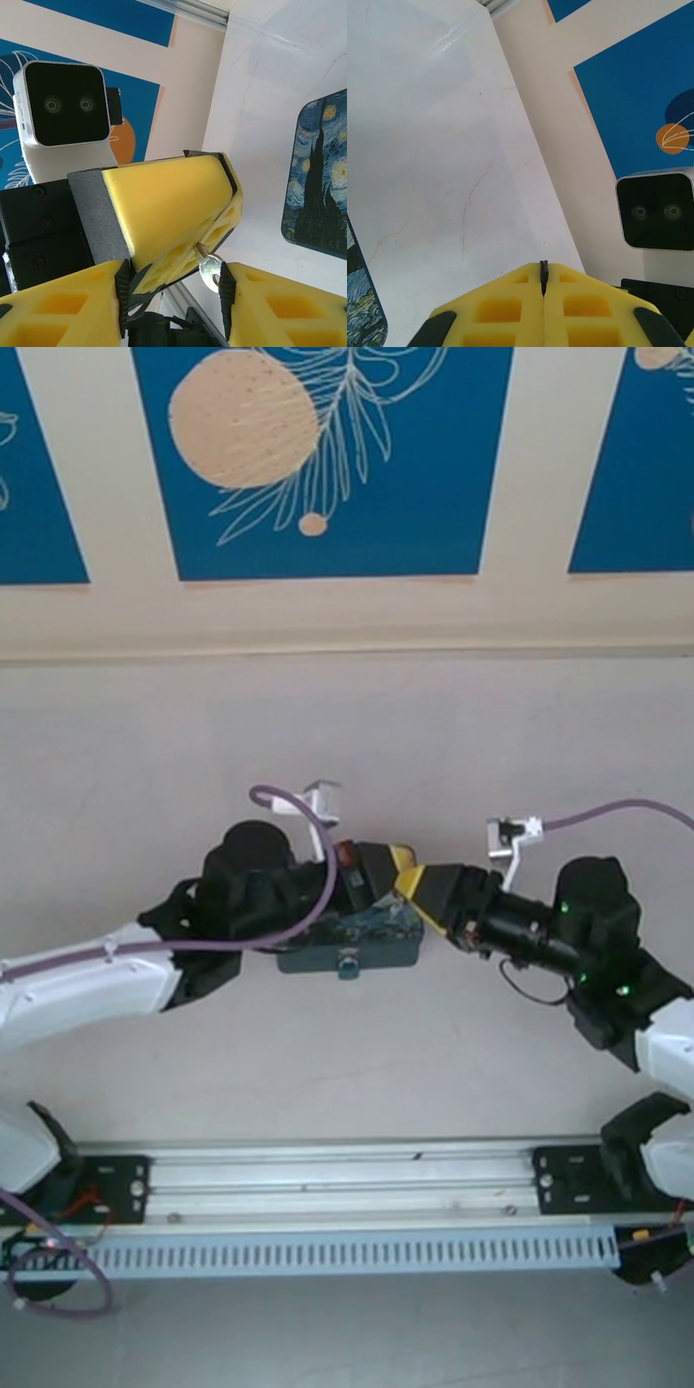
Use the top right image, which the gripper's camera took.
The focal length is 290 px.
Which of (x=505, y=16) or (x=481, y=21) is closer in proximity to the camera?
(x=481, y=21)

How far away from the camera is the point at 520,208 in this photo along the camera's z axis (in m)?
0.487

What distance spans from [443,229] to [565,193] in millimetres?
378

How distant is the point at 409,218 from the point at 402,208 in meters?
0.013

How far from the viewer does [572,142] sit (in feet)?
2.114

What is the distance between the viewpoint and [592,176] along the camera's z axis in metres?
0.629

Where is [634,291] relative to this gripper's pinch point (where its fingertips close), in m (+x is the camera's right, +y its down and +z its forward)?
(0.057, 0.032, 0.063)

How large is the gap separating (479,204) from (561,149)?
1.029 feet

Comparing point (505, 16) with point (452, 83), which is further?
point (505, 16)

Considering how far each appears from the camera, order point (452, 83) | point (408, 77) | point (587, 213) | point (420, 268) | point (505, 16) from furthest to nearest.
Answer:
1. point (505, 16)
2. point (587, 213)
3. point (452, 83)
4. point (408, 77)
5. point (420, 268)

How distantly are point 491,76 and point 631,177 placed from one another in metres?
0.468

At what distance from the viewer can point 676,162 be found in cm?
54.6

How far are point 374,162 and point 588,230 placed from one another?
48.4 cm

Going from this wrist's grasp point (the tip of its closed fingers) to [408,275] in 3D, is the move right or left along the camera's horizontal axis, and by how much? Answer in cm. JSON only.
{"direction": "left", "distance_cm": 11.7}

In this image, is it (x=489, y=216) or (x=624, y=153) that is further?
(x=624, y=153)

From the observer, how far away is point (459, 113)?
1.439 ft

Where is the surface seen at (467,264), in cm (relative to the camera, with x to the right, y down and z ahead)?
(-6.4, 10.9, 34.8)

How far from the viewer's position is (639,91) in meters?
0.568

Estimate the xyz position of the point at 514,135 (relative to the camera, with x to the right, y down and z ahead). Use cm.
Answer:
(-1.1, -7.4, 55.7)

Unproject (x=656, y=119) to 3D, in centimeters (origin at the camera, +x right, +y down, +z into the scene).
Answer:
(27.5, -10.9, 55.8)

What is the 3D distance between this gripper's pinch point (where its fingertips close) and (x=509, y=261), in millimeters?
333

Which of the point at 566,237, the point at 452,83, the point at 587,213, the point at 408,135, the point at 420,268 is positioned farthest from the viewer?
the point at 587,213

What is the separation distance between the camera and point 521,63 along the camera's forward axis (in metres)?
0.689

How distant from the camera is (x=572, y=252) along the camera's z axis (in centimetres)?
58.8

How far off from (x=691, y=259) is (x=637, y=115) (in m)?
0.486

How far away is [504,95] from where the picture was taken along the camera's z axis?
0.586 metres

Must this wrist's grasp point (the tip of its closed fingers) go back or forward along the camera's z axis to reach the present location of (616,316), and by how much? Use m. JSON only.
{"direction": "back", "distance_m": 0.034}
